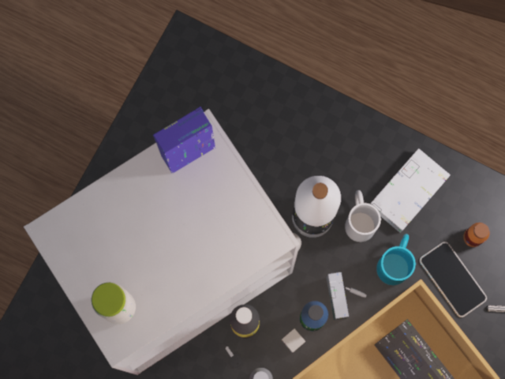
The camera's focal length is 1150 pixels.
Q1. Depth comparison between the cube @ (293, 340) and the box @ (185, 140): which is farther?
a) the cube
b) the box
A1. a)

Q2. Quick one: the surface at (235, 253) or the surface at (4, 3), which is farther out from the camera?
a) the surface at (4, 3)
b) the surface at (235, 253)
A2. a)

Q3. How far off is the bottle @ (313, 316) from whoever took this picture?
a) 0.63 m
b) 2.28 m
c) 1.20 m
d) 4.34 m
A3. b)

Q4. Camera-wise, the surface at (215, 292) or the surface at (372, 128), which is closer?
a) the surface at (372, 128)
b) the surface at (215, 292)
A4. b)

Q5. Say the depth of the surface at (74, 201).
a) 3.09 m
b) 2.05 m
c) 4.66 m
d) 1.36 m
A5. b)

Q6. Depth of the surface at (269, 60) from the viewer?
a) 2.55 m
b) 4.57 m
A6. a)

